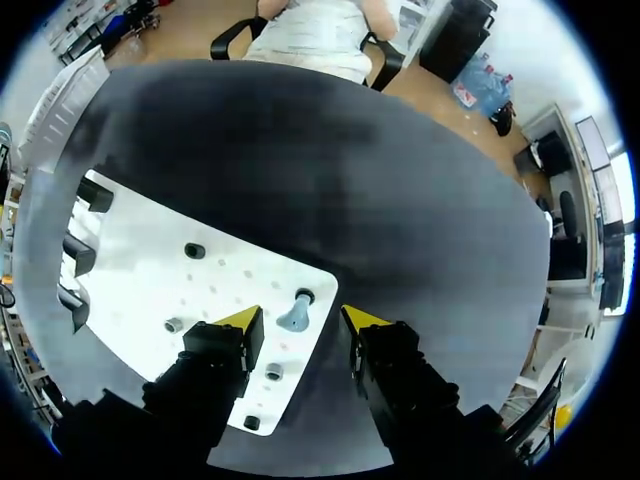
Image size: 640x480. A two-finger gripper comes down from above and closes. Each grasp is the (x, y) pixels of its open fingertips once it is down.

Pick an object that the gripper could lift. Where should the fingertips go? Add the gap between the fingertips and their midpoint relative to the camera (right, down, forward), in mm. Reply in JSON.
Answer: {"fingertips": [[276, 286], [322, 323]], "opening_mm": 38, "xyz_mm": [-6, 46, 128]}

